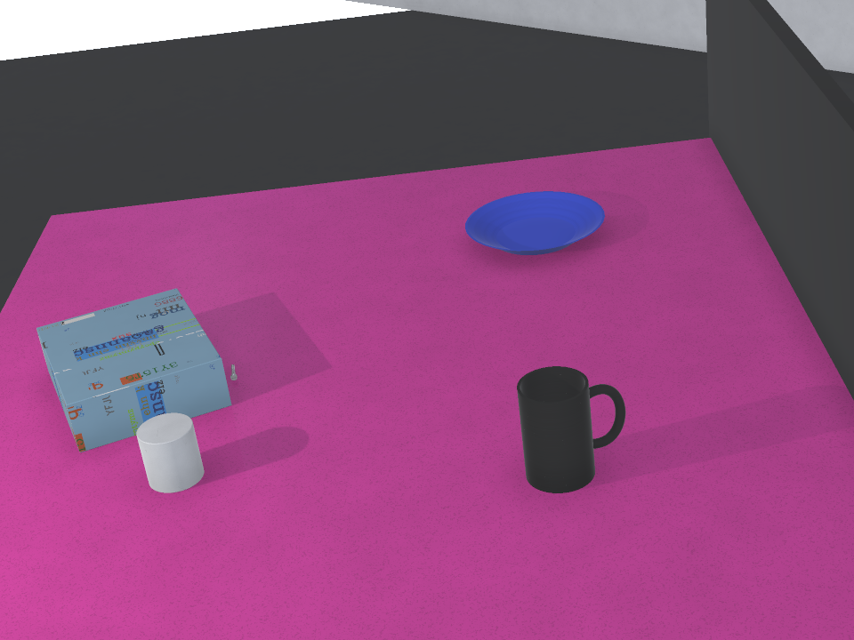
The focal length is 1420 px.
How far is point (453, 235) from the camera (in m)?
1.91
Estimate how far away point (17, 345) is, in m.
1.77
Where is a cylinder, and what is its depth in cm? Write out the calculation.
Pixel: (170, 452)
Opposite edges: (161, 414), (180, 491)
Size in pixels = √((180 - 161)² + (491 - 414)²) = 79 px
True size ≈ 8.1 cm
Distance = focal length × true size / size in pixels = 1420 × 8.1 / 79 = 145.6 cm
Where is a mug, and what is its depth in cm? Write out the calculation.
Pixel: (561, 428)
Opposite edges: (567, 367), (580, 488)
Size in pixels = √((580 - 567)² + (488 - 367)²) = 122 px
True size ≈ 11.7 cm
Distance = focal length × true size / size in pixels = 1420 × 11.7 / 122 = 136.2 cm
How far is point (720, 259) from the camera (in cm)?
175.3
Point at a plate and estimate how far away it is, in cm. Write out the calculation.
Pixel: (535, 222)
Opposite edges: (466, 223), (602, 223)
Size in pixels = 602 - 466 = 136 px
True size ≈ 18.0 cm
Distance = focal length × true size / size in pixels = 1420 × 18.0 / 136 = 187.9 cm
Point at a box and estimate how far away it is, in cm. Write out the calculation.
Pixel: (132, 367)
Opposite edges: (56, 390), (211, 342)
Size in pixels = √((211 - 56)² + (390 - 342)²) = 162 px
True size ≈ 17.5 cm
Distance = focal length × true size / size in pixels = 1420 × 17.5 / 162 = 153.4 cm
